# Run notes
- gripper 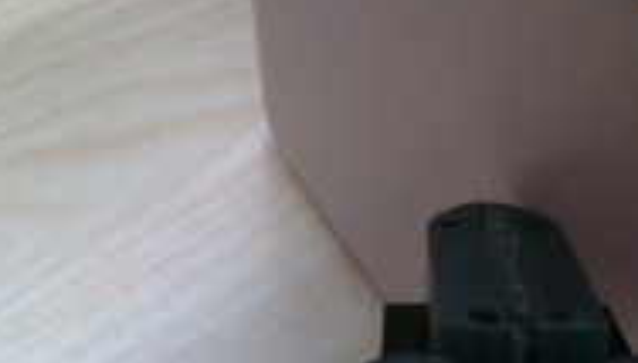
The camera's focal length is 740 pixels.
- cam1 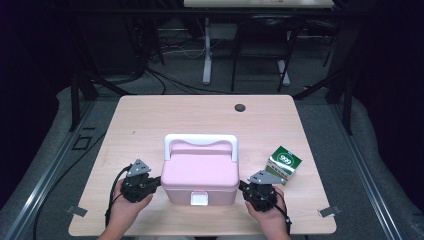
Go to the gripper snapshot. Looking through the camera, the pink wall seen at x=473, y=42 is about 9.2 cm away.
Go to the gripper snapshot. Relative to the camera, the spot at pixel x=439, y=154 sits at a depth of 12.2 cm.
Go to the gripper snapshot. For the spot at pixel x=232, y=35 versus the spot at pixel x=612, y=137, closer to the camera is the spot at pixel x=612, y=137.
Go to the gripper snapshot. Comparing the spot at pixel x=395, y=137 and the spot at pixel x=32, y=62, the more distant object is the spot at pixel x=32, y=62.
